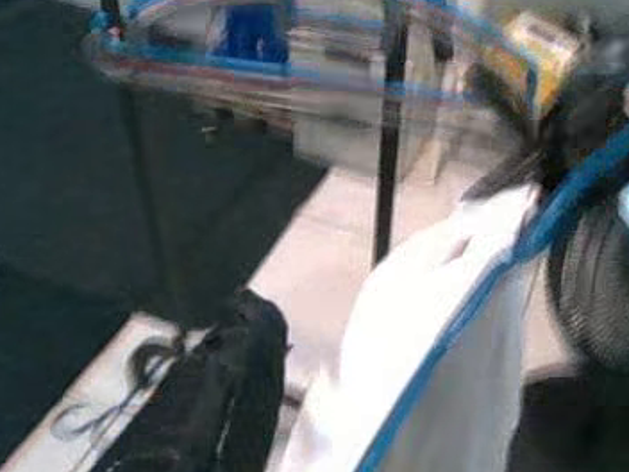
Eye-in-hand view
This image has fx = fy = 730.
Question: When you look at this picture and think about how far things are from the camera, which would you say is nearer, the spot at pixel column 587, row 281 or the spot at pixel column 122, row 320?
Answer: the spot at pixel column 587, row 281

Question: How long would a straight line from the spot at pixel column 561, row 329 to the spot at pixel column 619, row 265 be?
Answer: 113 millimetres

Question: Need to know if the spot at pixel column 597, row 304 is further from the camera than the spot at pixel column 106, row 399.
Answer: no

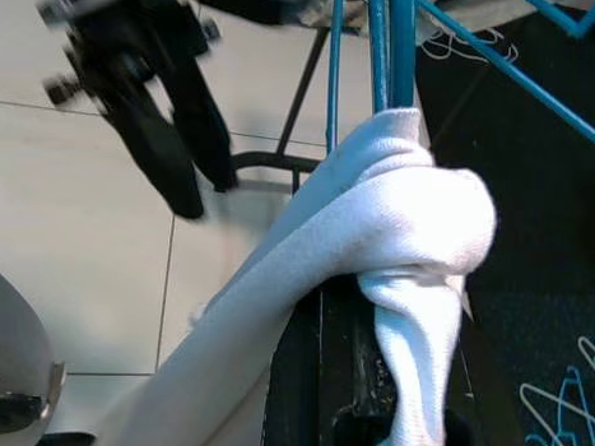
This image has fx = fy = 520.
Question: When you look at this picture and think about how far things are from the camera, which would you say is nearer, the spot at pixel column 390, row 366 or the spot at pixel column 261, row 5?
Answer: the spot at pixel column 390, row 366

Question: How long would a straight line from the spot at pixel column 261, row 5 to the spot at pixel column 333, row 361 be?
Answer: 197 millimetres

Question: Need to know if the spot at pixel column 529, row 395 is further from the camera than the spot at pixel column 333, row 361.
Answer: yes

